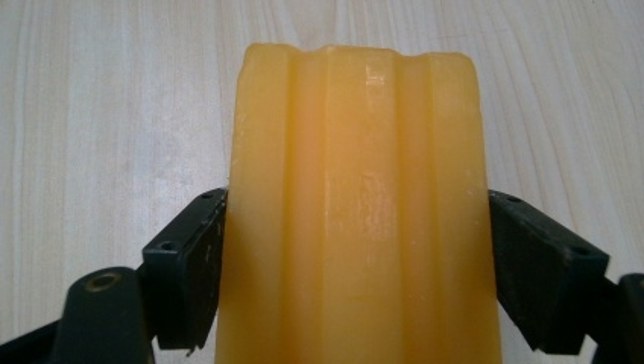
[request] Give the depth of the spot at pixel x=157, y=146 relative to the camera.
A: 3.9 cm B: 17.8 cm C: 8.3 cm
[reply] B
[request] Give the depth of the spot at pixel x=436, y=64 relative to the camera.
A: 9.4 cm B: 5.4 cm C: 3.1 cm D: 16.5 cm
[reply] A
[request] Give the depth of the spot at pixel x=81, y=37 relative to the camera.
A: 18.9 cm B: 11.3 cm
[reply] A
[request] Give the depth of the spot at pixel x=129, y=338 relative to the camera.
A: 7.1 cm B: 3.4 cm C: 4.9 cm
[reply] C
